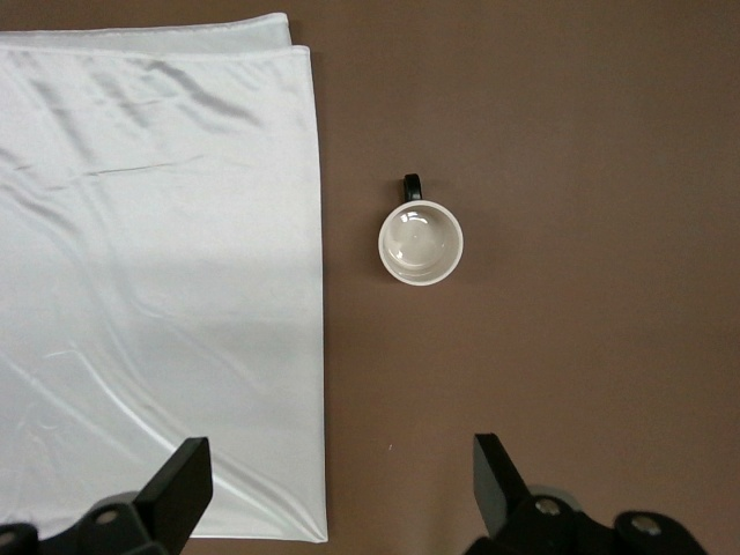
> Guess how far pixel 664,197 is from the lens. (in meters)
around 0.568 m
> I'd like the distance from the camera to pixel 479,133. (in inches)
around 22.1 in
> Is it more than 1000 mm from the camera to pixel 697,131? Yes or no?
no
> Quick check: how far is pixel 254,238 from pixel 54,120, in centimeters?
around 29.4 cm
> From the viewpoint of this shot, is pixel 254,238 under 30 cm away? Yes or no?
no
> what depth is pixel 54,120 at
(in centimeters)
around 56.6 cm
